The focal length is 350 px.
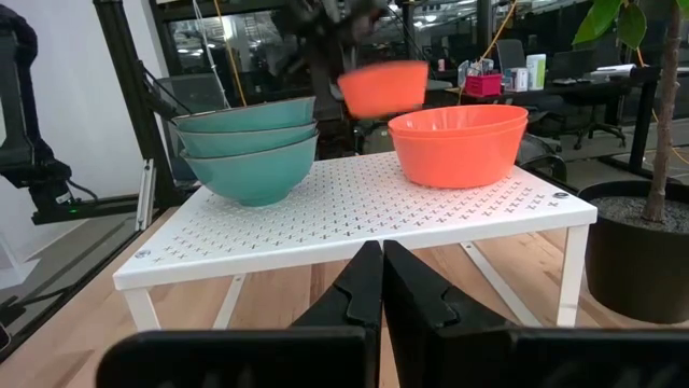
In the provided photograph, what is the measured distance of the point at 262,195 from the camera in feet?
0.991

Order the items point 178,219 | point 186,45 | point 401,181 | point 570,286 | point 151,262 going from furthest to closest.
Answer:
point 186,45 → point 401,181 → point 178,219 → point 570,286 → point 151,262

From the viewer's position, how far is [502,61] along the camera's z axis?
325.8 cm

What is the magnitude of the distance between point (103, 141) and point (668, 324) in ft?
12.027

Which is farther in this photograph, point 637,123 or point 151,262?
point 637,123

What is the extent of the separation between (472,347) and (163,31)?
470.4cm

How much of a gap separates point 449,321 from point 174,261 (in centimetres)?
21.8

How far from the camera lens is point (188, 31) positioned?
387.4cm

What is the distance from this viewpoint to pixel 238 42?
3821mm

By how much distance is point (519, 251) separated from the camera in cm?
45.3

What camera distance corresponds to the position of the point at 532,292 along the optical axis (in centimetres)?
37.2

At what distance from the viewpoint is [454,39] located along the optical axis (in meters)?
3.695

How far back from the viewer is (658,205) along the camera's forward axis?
30.9 cm

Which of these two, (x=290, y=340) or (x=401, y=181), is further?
(x=401, y=181)

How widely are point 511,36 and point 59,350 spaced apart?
13.735ft

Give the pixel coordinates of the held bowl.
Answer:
(383, 87)

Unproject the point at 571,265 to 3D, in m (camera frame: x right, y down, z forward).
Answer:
(0.165, 0.052, 0.256)

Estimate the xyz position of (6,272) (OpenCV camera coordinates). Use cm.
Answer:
(-234.4, 52.7, 238.0)
